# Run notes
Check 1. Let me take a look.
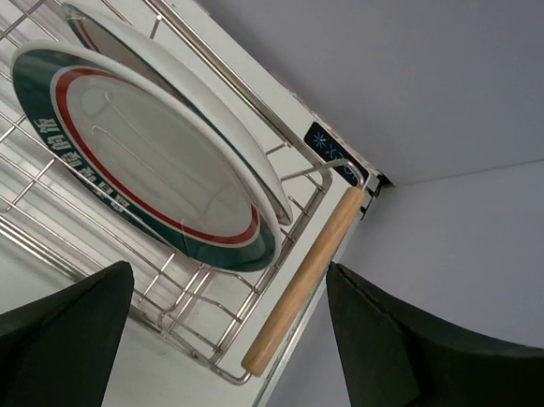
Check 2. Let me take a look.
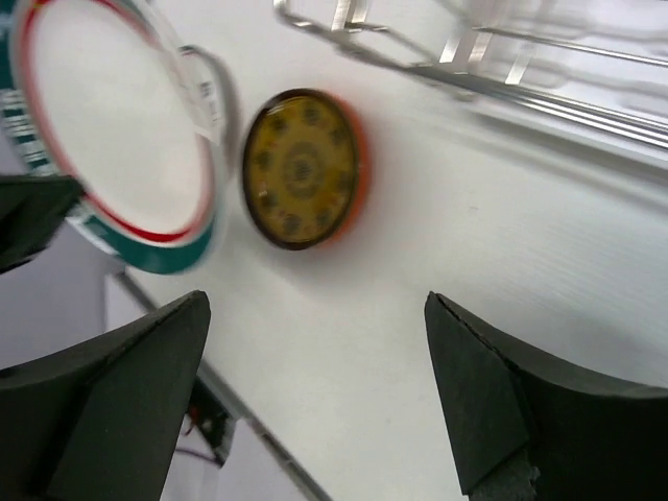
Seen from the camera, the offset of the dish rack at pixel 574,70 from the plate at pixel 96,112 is 0.30m right, 0.01m up and 0.04m back.
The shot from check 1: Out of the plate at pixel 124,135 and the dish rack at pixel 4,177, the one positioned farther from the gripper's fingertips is the dish rack.
